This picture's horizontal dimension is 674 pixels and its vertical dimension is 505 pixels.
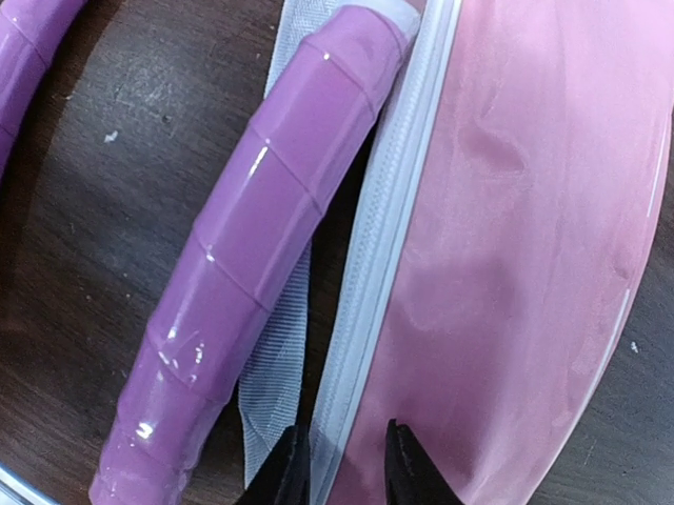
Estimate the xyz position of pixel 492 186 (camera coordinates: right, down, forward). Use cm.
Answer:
(4.7, -2.0, 10.4)

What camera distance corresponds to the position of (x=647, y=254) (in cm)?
11.7

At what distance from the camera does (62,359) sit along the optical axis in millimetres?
90

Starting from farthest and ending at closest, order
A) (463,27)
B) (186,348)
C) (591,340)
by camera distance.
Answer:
(591,340), (463,27), (186,348)

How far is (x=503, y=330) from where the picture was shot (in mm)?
109

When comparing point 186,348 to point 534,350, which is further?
point 534,350

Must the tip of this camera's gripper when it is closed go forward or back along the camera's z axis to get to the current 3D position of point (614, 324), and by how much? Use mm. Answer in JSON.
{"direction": "forward", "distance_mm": 27}

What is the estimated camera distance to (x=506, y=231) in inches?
4.15

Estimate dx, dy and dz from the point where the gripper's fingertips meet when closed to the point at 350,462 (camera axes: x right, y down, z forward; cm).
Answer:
(0.1, 1.2, 0.6)

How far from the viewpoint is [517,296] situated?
0.356 feet

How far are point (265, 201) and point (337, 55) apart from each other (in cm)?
3.7

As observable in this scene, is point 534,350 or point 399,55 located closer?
point 399,55

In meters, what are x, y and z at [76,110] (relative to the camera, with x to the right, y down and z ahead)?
(-0.083, -0.044, 0.084)

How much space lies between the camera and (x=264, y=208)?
0.074m

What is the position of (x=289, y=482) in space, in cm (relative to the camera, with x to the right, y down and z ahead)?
(-1.2, 5.3, 6.9)

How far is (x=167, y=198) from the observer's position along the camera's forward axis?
0.092 m

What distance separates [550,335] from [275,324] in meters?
0.097

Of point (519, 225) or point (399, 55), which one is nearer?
point (399, 55)

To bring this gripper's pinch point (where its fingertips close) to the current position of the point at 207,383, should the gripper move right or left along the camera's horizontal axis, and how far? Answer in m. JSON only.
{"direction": "left", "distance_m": 0.033}

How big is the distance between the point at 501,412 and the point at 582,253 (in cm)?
6.6

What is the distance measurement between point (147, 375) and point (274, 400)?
0.041 meters

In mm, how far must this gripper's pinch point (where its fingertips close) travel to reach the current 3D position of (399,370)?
26

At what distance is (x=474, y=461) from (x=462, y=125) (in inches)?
4.71

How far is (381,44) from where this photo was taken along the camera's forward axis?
7.5cm

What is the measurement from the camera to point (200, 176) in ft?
0.304

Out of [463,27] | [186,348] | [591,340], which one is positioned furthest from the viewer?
[591,340]
